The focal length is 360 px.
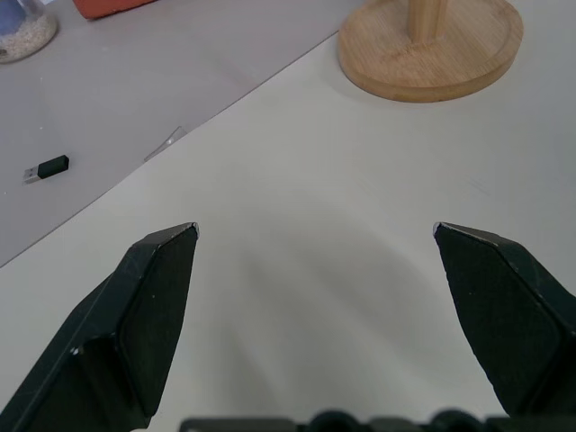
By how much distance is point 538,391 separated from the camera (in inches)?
2.52

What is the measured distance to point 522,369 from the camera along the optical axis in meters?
0.07

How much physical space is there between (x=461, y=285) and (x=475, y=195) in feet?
0.42

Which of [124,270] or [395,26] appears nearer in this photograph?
[124,270]

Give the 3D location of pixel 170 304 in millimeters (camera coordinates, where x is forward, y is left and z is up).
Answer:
(79, 26, -19)

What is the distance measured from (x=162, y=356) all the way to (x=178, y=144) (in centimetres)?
22.0

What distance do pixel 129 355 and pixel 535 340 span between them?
0.07 m

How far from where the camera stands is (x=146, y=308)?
0.219 ft

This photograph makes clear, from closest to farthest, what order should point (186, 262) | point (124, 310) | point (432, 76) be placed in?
1. point (124, 310)
2. point (186, 262)
3. point (432, 76)

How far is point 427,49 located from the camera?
0.26 m

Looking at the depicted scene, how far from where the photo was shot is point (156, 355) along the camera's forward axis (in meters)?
0.07

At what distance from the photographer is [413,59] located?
0.25 meters

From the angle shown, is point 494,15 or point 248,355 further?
point 494,15

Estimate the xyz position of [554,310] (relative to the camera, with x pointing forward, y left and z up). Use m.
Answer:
(0.061, -0.046, -0.016)

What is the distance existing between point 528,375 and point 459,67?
0.24 metres

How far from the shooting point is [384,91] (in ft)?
0.82

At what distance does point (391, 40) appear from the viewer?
0.27 m

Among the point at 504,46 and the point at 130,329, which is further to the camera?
the point at 504,46

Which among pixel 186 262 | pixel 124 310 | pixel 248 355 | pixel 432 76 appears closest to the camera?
pixel 124 310

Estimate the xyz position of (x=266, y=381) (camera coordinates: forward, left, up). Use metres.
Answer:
(0.163, 0.010, -0.075)

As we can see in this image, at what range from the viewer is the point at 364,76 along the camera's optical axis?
25.6 centimetres

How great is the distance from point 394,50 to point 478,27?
66 millimetres

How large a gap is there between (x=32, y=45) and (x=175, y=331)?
444 millimetres
